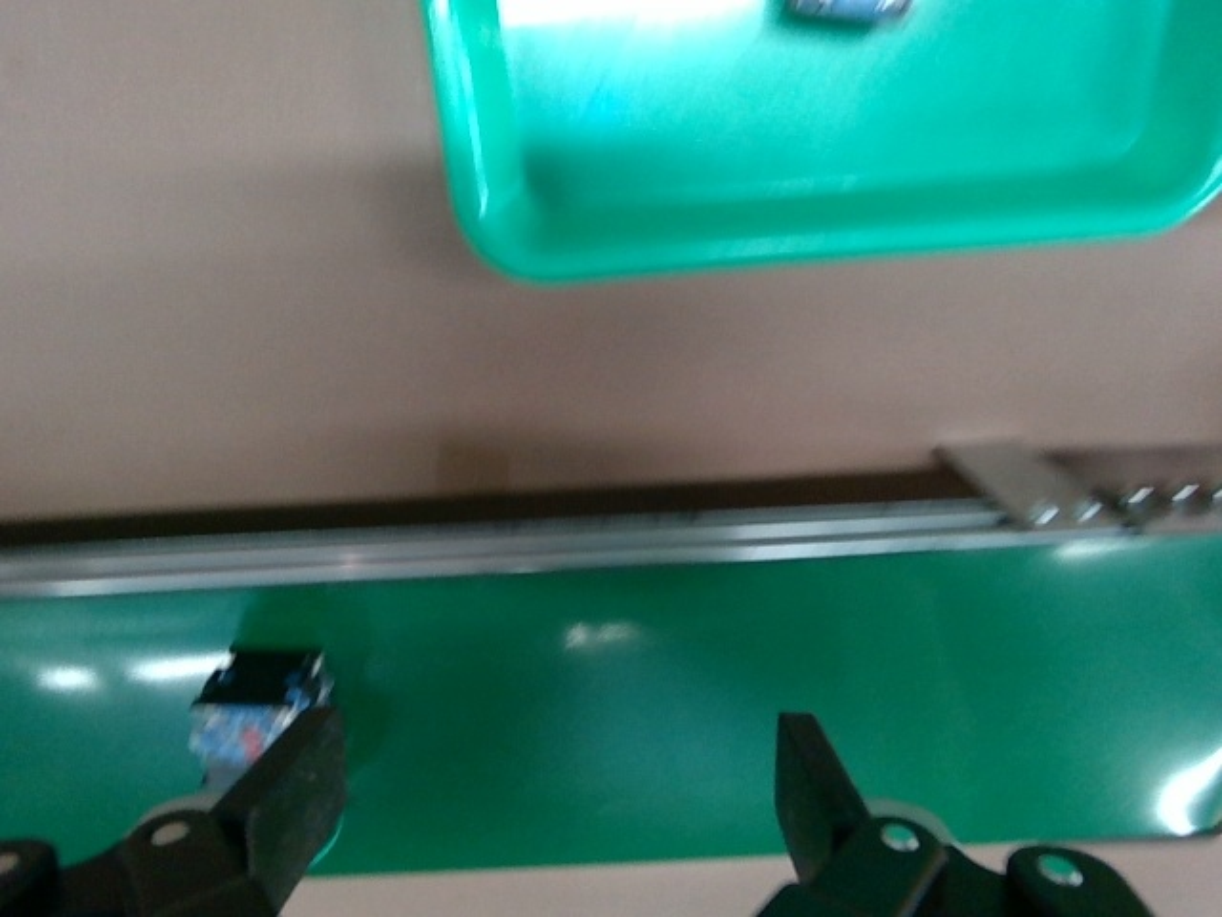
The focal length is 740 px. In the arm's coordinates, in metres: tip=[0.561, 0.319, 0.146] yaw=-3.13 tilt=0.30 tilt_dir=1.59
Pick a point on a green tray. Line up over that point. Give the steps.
Green tray: at (625, 134)
Where the gripper would land: (584, 458)
Offset right in the image ≈ 0.016 m
Offset up in the image ≈ 0.121 m
Image right, in the arm's axes = (cos(yaw), sin(yaw)) = (cos(-3.13), sin(-3.13)) = (-1.000, -0.012)
Image up, in the arm's axes = (-sin(yaw), cos(yaw)) = (0.012, -1.000)
Move = offset right × image right + offset up × image up = 0.016 × (-1.000, -0.012) + 0.121 × (0.012, -1.000) = (-0.015, -0.121) m
New position = tip + move = (0.561, 0.319) + (-0.015, -0.121) = (0.546, 0.198) m
Length of the move = √((-0.015)² + (-0.121)²) = 0.122 m
Lined up already (within 0.02 m)? 0.122 ≥ 0.02, so no
